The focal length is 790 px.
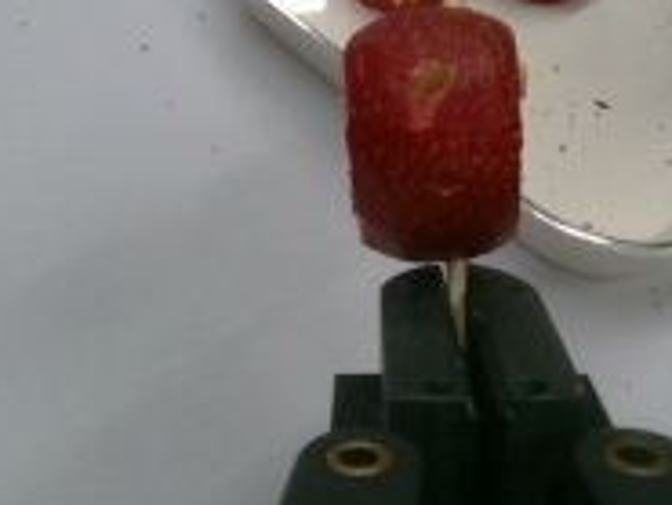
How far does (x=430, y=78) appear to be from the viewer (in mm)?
74

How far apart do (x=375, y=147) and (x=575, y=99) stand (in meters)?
0.129

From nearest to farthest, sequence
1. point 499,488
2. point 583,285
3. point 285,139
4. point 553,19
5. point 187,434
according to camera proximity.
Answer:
point 499,488 < point 187,434 < point 583,285 < point 285,139 < point 553,19

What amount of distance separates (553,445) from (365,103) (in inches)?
1.45

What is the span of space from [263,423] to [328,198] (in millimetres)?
55

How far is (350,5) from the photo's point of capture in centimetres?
21.0

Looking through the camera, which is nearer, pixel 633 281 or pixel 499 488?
pixel 499 488

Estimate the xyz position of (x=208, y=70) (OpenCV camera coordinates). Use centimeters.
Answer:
(-3.1, -4.4, 19.6)

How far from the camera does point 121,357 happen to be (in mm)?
147

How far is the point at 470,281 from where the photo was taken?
0.295ft

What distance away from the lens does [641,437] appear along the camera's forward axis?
0.222 feet

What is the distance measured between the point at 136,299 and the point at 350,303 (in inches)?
1.65

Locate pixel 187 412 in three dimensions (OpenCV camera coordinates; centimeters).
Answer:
(-2.6, 2.9, 14.1)

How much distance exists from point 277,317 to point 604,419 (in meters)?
0.088

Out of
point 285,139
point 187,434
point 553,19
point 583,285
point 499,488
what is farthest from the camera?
point 553,19

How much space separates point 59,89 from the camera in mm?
190

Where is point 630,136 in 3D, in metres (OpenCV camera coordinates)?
(0.070, -0.027, 0.184)

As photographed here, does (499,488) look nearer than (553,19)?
Yes

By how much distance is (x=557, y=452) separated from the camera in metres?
0.071

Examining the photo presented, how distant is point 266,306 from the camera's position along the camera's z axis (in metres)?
0.155

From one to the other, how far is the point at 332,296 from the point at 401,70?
0.087 metres

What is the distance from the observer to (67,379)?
144mm

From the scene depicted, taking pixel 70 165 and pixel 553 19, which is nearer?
pixel 70 165
